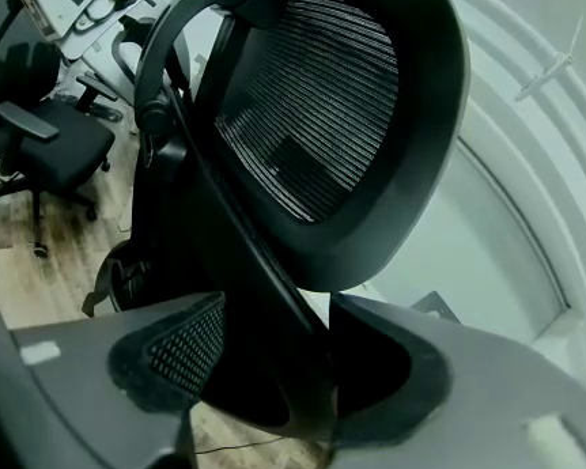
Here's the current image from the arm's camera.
Is the spot at pixel (x=113, y=142) or the spot at pixel (x=114, y=167) the nearer one?

spot at pixel (x=113, y=142)

How far are the spot at pixel (x=423, y=287) and the spot at pixel (x=97, y=109) from each other (inches)? Round it.

86

The spot at pixel (x=131, y=192): less than 19 in from camera? (Y/N)

N

